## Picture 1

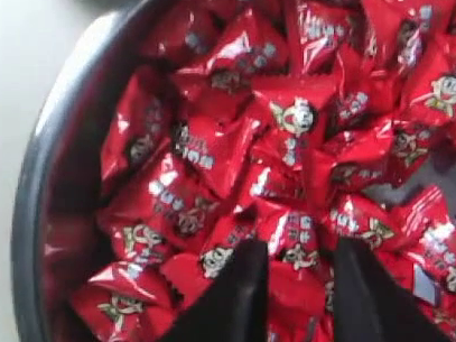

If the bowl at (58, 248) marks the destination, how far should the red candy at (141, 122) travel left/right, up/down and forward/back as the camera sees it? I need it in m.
left 0.025 / down 0.041 / back 0.006
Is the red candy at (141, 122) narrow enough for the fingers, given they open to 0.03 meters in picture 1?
yes
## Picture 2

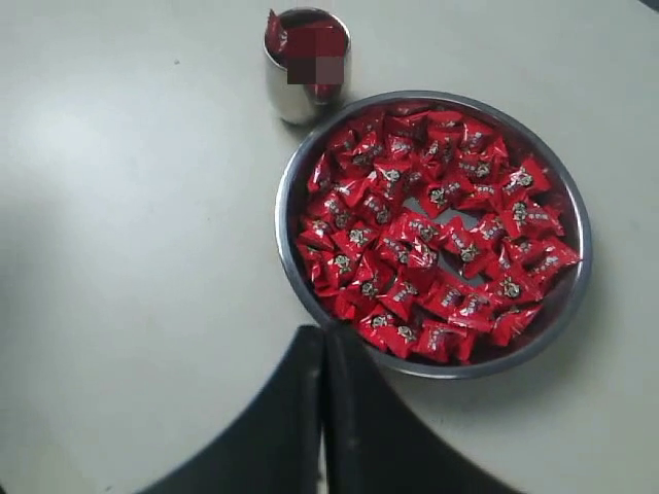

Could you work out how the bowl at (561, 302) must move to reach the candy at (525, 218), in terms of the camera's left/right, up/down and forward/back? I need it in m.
left 0.013 / up 0.060 / forward 0.031
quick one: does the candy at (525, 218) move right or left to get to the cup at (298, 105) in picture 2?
left
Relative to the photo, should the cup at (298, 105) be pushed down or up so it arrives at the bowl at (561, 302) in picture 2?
down
